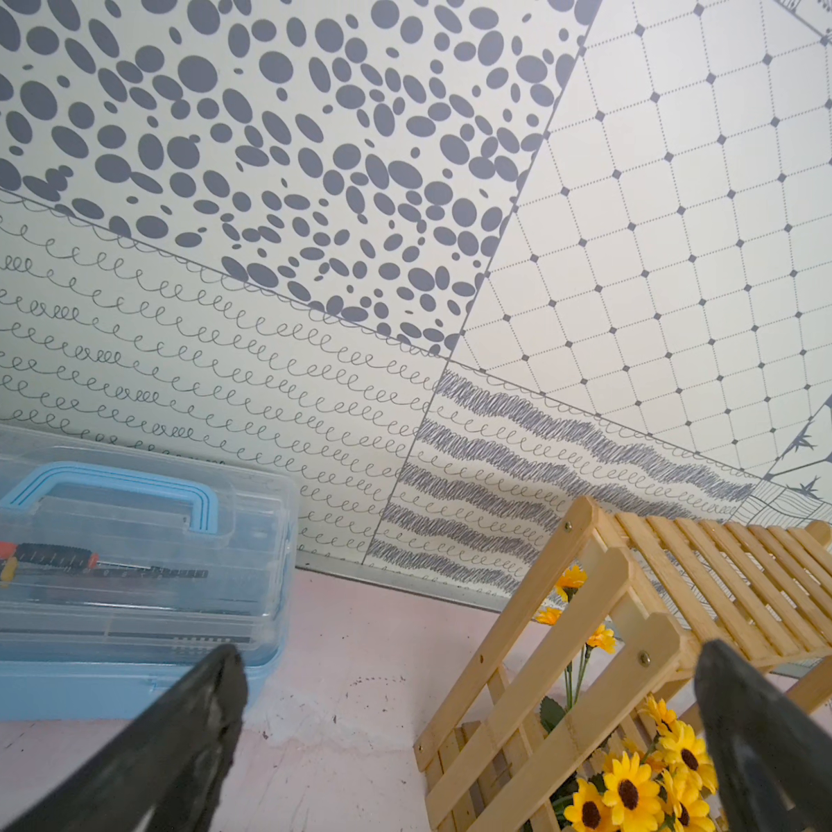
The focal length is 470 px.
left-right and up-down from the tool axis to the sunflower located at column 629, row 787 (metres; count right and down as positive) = (0.094, 0.227)
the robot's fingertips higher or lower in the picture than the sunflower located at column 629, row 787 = higher
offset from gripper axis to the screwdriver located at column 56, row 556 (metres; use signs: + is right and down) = (-0.291, 0.148)
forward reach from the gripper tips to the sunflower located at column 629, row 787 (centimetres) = 8.9
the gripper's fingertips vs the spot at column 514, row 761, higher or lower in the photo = higher
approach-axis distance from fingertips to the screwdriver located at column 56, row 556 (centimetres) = 18.5
